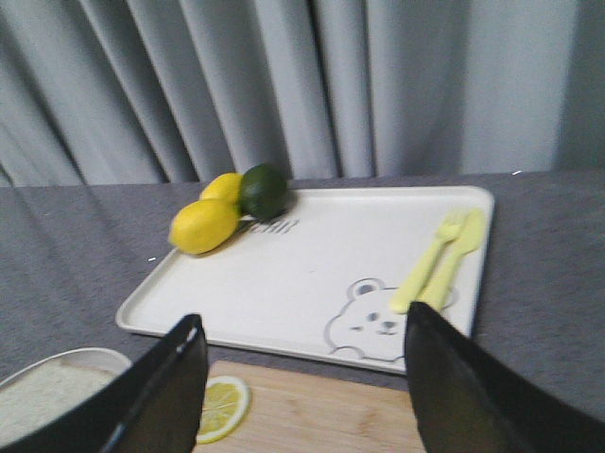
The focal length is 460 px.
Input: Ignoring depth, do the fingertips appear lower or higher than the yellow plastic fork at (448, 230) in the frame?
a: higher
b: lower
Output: b
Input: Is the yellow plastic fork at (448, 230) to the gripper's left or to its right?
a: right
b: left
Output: a
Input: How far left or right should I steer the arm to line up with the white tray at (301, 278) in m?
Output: Left 0.004 m.
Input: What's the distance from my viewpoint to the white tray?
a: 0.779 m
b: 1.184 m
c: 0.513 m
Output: c
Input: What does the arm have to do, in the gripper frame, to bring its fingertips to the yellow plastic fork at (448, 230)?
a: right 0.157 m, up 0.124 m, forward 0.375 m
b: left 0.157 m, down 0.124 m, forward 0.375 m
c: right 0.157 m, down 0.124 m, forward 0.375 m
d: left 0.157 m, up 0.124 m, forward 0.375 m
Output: c
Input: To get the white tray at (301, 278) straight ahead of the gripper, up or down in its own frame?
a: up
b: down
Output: b
